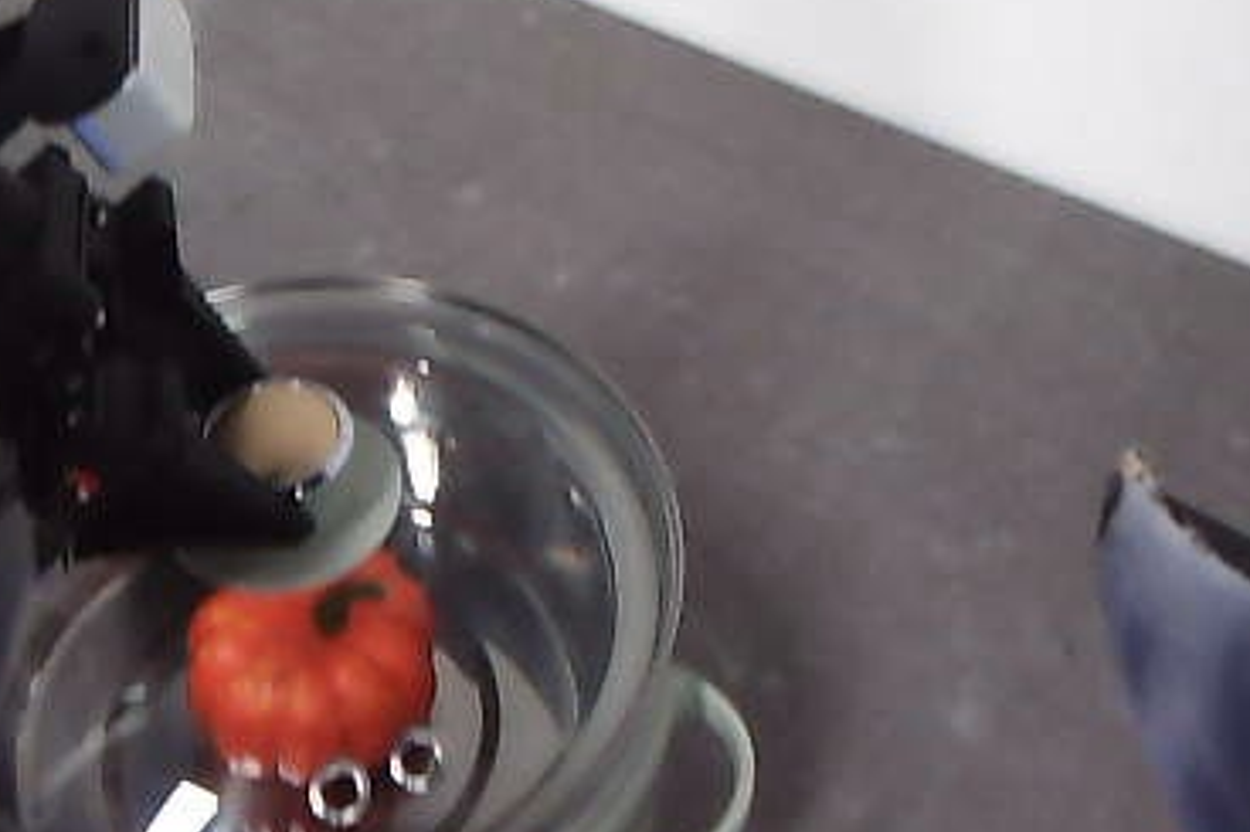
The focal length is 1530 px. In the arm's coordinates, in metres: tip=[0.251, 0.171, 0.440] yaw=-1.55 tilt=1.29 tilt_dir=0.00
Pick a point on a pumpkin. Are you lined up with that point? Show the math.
Pumpkin: pixel (314, 667)
Going straight down, the gripper lands: below the image
Offset right in the image ≈ -0.050 m
Offset up in the image ≈ 0.210 m
Image right, in the arm's axes = (cos(yaw), sin(yaw)) = (cos(-1.55), sin(-1.55)) = (0.021, -1.000)
Image up, in the arm's axes = (-sin(yaw), cos(yaw)) = (1.000, 0.021)
Move = offset right · image right + offset up · image up = -0.050 · (0.021, -1.000) + 0.210 · (1.000, 0.021) = (0.209, 0.054) m
Goal = tip + move = (0.251, 0.171) + (0.209, 0.054) = (0.460, 0.225) m
Distance to move = √(0.209² + 0.054²) = 0.216 m
Lined up (within 0.02 m)? 0.216 ≥ 0.02, so no
